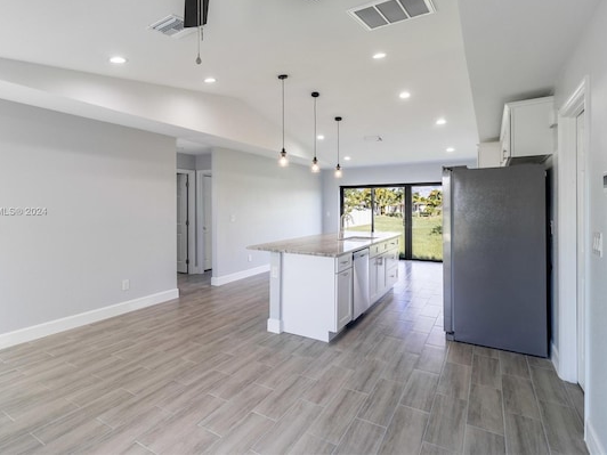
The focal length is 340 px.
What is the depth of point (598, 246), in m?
1.818
